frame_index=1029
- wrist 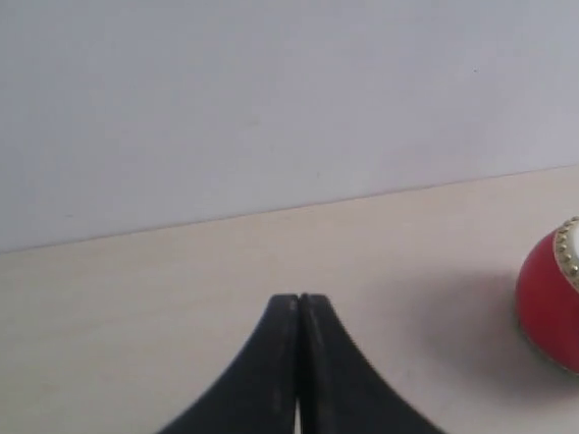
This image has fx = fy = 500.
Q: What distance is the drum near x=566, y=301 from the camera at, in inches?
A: ~17.1 inches
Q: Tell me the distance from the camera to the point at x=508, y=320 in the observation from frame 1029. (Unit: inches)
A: ~20.2 inches
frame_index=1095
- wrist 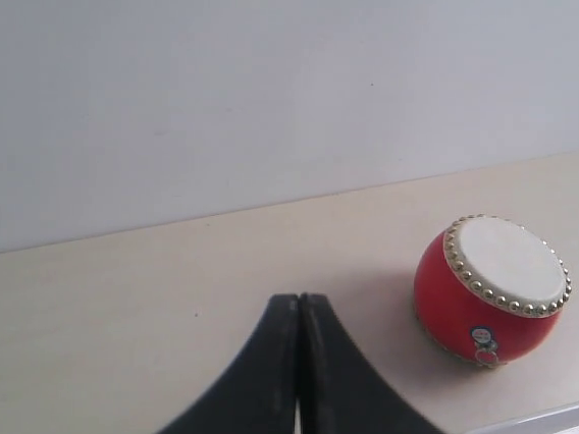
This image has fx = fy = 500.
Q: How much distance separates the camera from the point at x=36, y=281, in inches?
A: ~19.4 inches
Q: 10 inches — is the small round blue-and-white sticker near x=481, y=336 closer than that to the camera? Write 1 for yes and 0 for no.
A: 0
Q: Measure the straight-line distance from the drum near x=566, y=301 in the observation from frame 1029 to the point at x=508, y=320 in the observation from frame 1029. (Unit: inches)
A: ~3.4 inches
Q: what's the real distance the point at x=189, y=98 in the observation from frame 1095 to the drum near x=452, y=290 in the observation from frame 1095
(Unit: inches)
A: ~12.1 inches
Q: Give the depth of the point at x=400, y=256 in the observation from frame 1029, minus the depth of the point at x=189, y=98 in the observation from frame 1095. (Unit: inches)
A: 3.3 inches
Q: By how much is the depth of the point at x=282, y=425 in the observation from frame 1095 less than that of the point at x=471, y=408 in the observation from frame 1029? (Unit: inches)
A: 14.7 inches
